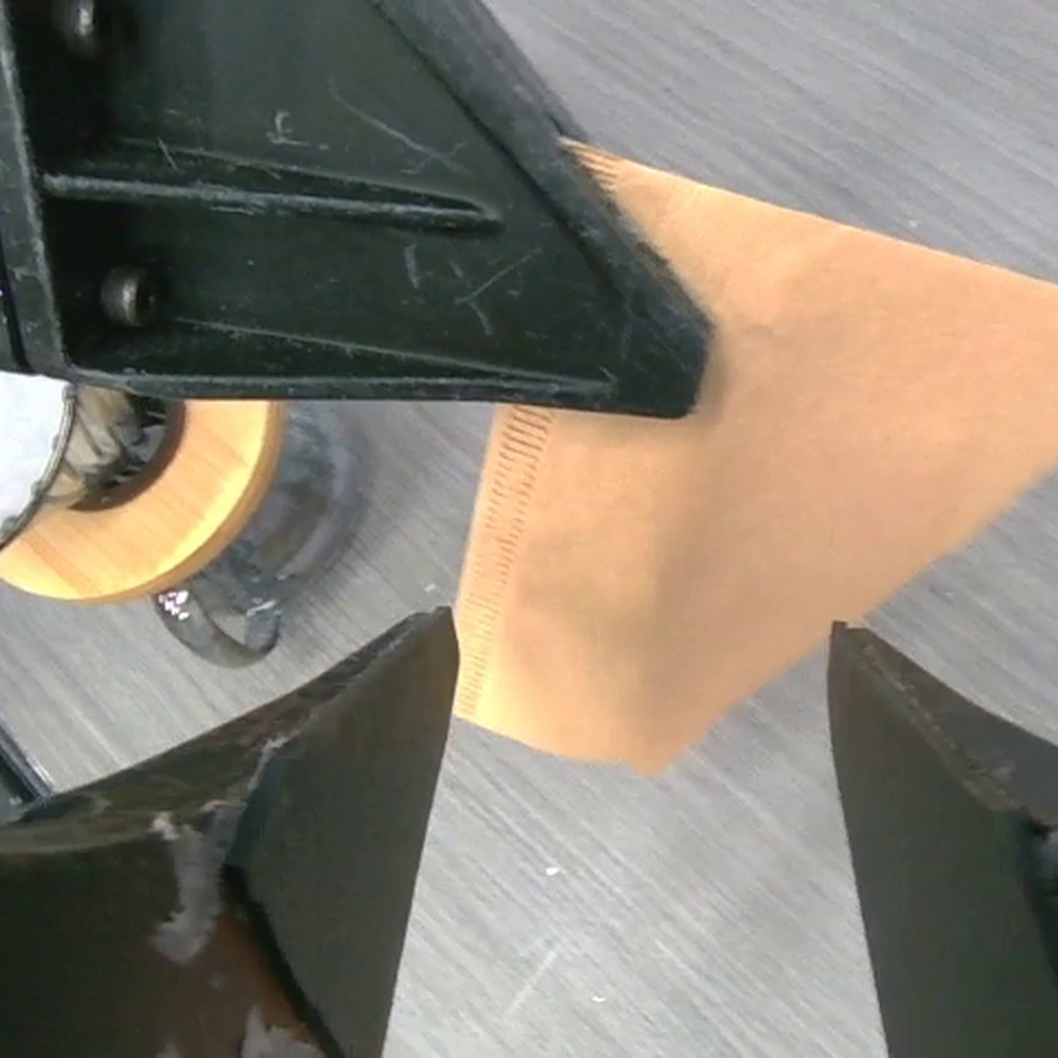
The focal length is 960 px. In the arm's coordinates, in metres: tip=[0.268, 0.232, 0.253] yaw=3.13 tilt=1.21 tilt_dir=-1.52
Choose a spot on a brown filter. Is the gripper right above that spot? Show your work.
Brown filter: at (679, 541)
Where the gripper would land: (657, 666)
Error right in the picture ≈ 0.007 m
Error up in the picture ≈ 0.016 m
Picture right, in the arm's axes = (cos(yaw), sin(yaw)) = (cos(3.13), sin(3.13)) = (-1.000, 0.012)
Picture up, in the arm's axes = (-sin(yaw), cos(yaw)) = (-0.012, -1.000)
Move = error right × picture right + error up × picture up = 0.007 × (-1.000, 0.012) + 0.016 × (-0.012, -1.000) = (-0.007, -0.016) m
New position = tip + move = (0.268, 0.232) + (-0.007, -0.016) = (0.261, 0.216) m
Length of the move = √((-0.007)² + (-0.016)²) = 0.017 m
Lined up (within 0.02 m)? 0.017 < 0.02, so yes
